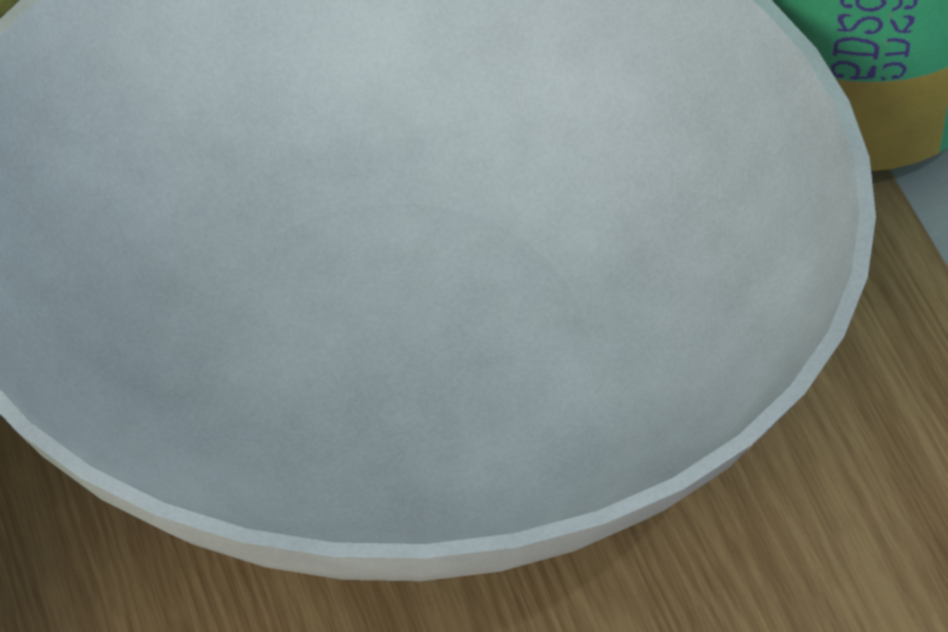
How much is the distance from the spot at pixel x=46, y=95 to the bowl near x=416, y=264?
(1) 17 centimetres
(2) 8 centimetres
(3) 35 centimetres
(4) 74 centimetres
2
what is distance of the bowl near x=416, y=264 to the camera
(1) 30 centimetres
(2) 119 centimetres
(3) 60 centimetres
3
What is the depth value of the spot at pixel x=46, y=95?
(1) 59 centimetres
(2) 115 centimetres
1
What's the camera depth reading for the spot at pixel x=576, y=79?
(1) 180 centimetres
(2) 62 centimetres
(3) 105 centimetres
2
